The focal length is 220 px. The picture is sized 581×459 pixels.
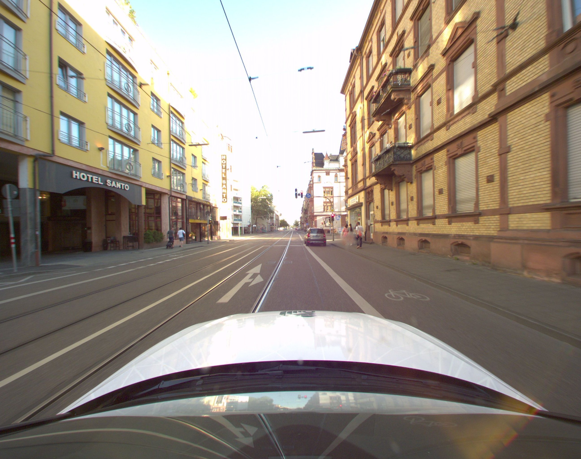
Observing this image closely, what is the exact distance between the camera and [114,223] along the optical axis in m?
17.7

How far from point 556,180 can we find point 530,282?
2.40 meters

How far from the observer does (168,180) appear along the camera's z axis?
20.5m

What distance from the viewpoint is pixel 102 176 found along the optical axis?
1348cm

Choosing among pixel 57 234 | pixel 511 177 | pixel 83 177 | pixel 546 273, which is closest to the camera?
pixel 546 273

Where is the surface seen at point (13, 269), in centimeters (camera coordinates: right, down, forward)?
(-1089, 160, 843)

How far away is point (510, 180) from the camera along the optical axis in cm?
603

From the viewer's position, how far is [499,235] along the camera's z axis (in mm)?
6317

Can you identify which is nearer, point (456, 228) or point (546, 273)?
point (546, 273)

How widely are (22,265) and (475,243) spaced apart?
17.2 meters

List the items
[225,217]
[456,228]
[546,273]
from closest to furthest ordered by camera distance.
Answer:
[546,273]
[456,228]
[225,217]

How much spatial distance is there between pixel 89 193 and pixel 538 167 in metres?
24.5

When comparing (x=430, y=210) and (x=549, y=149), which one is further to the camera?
(x=430, y=210)

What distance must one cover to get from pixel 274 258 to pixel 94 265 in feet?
25.2

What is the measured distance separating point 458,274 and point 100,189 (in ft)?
77.7

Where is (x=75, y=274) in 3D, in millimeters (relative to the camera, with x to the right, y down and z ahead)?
(-7174, 1496, 7123)

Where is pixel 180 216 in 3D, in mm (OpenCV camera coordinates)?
(-12123, -1188, 23043)

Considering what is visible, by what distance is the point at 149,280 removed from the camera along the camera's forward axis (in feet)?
20.1

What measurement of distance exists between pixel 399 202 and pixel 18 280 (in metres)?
15.9

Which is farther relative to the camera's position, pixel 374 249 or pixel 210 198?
pixel 210 198

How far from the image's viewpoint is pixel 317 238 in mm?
18806

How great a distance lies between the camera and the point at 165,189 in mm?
19867

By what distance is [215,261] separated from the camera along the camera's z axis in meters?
9.74
